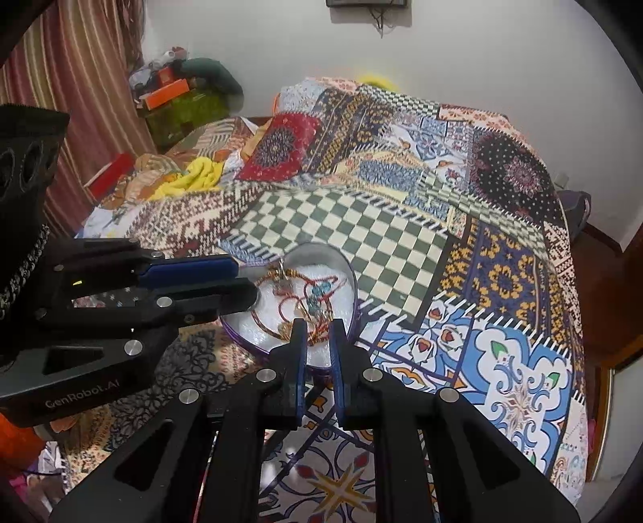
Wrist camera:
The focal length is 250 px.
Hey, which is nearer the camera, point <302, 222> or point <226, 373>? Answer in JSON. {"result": "point <226, 373>"}
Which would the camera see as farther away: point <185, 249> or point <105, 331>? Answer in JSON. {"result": "point <185, 249>"}
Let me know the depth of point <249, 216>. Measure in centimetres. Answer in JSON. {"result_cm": 26.8}
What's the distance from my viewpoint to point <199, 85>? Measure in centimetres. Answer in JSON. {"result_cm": 114.4}
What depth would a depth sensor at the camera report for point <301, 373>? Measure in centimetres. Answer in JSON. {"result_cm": 8.1}
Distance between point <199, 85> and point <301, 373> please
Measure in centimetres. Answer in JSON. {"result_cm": 175.0}
